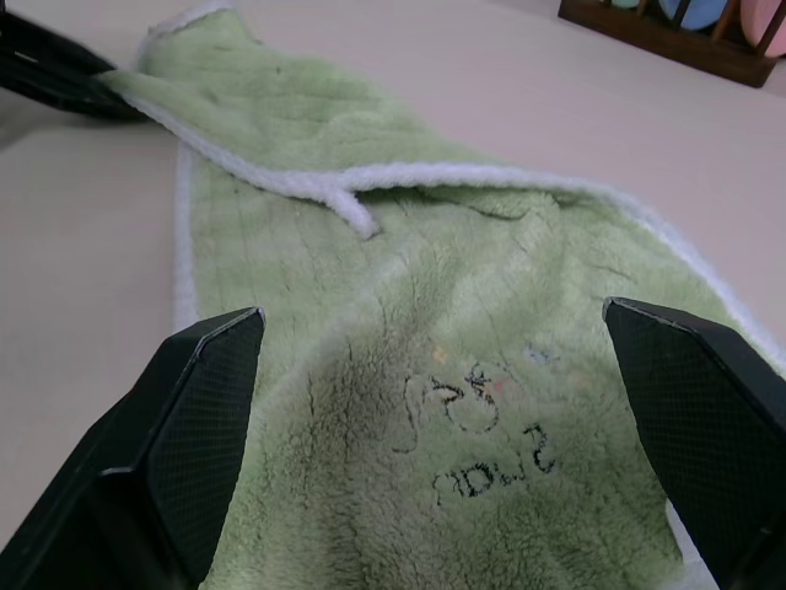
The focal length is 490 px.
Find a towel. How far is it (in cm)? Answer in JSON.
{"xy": [443, 441], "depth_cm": 13.1}
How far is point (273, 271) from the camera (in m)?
0.186
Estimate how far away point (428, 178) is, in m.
0.196
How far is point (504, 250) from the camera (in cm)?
18.8
